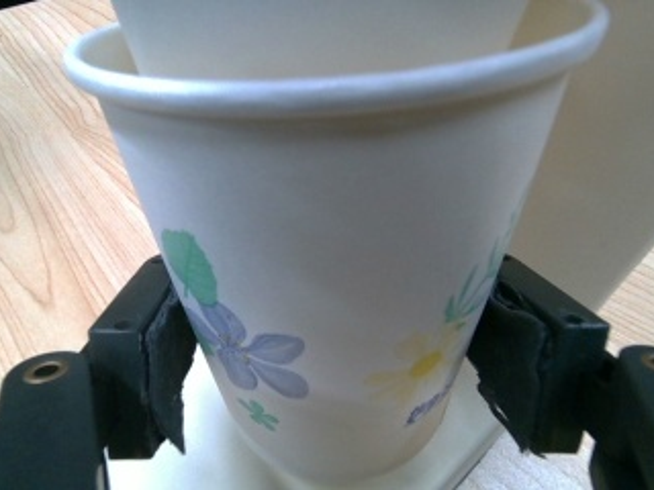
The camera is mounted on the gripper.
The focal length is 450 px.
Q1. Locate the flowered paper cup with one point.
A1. 338,266

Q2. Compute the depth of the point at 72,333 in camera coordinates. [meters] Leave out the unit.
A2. 0.145

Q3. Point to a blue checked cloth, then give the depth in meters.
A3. not visible

